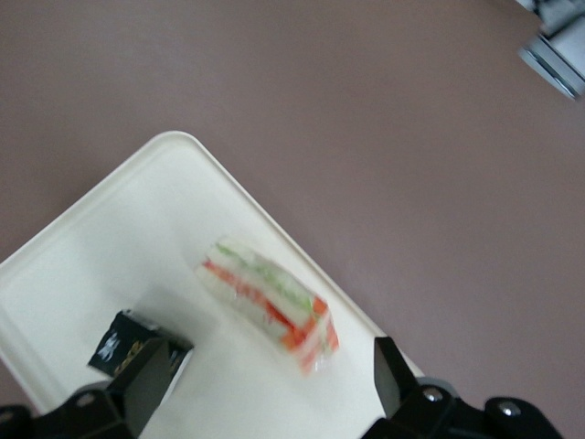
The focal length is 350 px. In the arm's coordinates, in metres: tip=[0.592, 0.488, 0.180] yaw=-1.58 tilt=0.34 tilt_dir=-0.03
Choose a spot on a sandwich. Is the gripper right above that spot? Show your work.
Sandwich: pixel (270, 305)
Where the gripper would land: (283, 324)
Offset right in the image ≈ -0.010 m
Offset up in the image ≈ 0.014 m
Image right, in the arm's axes = (cos(yaw), sin(yaw)) = (cos(-1.58), sin(-1.58)) = (-0.009, -1.000)
Image up, in the arm's axes = (-sin(yaw), cos(yaw)) = (1.000, -0.009)
Move = offset right * image right + offset up * image up = -0.010 * (-0.009, -1.000) + 0.014 * (1.000, -0.009) = (0.014, 0.010) m
Target = tip + move = (0.592, 0.488) + (0.014, 0.010) = (0.606, 0.498) m
Distance to move = sqrt(0.014^2 + 0.010^2) = 0.017 m
Lined up (within 0.02 m)? 0.017 < 0.02, so yes
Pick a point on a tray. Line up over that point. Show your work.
Tray: pixel (110, 257)
Where the gripper would land: (283, 324)
Offset right in the image ≈ -0.175 m
Offset up in the image ≈ 0.059 m
Image right, in the arm's axes = (cos(yaw), sin(yaw)) = (cos(-1.58), sin(-1.58)) = (-0.009, -1.000)
Image up, in the arm's axes = (-sin(yaw), cos(yaw)) = (1.000, -0.009)
Move = offset right * image right + offset up * image up = -0.175 * (-0.009, -1.000) + 0.059 * (1.000, -0.009) = (0.061, 0.174) m
Target = tip + move = (0.592, 0.488) + (0.061, 0.174) = (0.653, 0.662) m
Distance to move = sqrt(0.061^2 + 0.174^2) = 0.184 m
Lined up before the move (within 0.02 m)? 0.184 >= 0.02, so no
